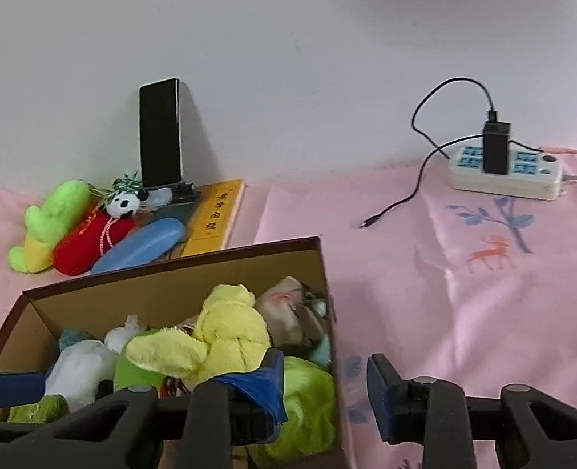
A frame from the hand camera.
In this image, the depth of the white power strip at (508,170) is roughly 52.6cm.
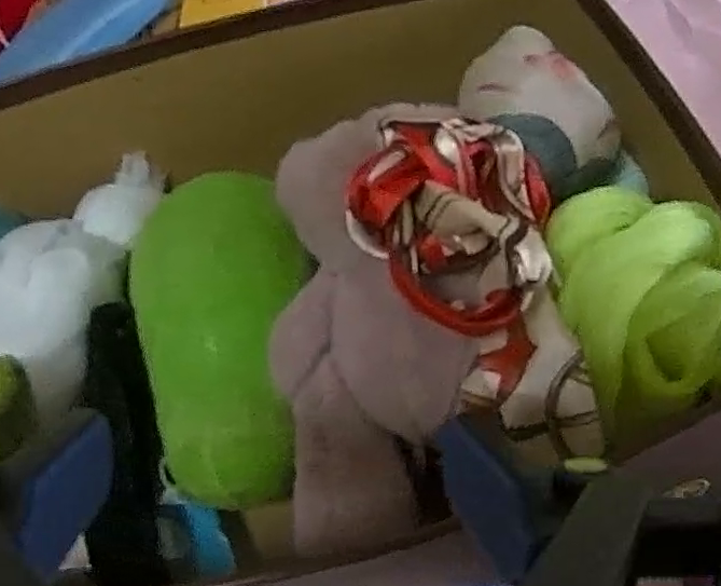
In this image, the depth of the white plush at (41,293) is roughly 30.0cm.
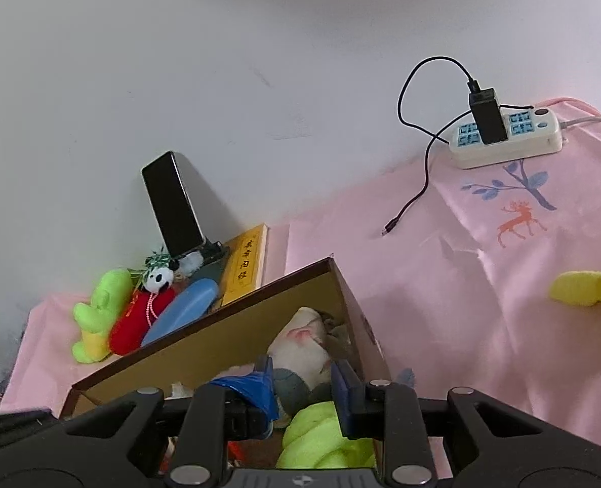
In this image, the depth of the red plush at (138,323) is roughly 56.8cm.
